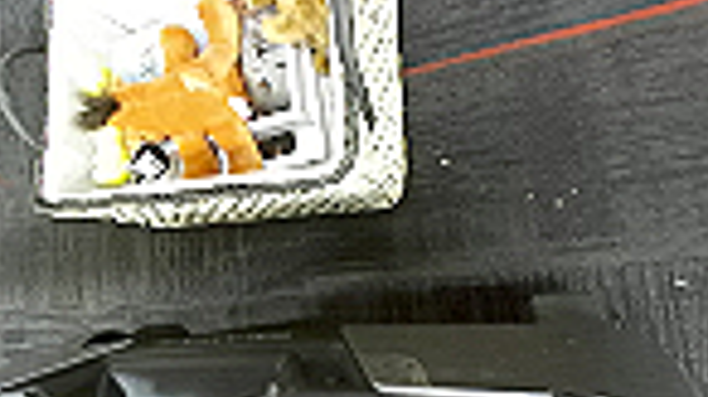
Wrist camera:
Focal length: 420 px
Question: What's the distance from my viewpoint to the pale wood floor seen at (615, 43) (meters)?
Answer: This photo doesn't show any pale wood floor.

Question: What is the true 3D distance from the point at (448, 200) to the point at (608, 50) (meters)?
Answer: 0.23 meters.

